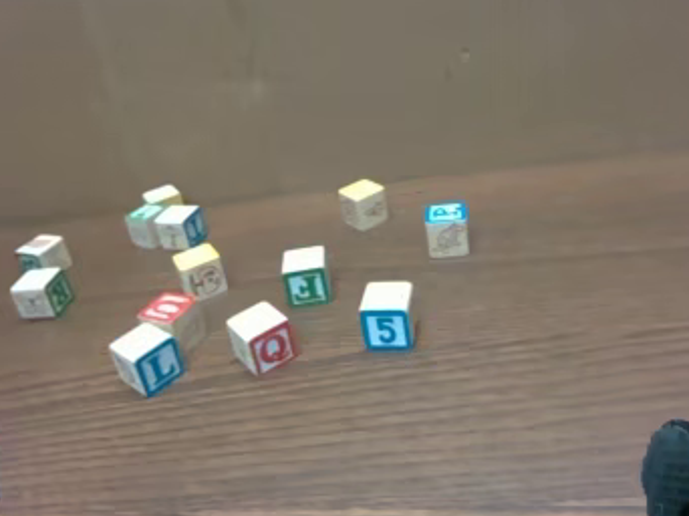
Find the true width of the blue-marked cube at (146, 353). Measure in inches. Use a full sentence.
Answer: The real width of the blue-marked cube at (146, 353) is roughly 1.6 inches.
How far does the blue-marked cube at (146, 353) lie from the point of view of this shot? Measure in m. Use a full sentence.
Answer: The camera sees the blue-marked cube at (146, 353) at a depth of 0.399 metres.
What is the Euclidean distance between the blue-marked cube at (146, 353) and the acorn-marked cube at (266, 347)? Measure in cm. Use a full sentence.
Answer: The segment joining the blue-marked cube at (146, 353) and the acorn-marked cube at (266, 347) has a length of 7.4 centimetres.
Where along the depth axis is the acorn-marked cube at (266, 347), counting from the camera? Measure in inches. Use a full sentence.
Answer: Relative to the camera, the acorn-marked cube at (266, 347) sits at a depth of 15.7 inches.
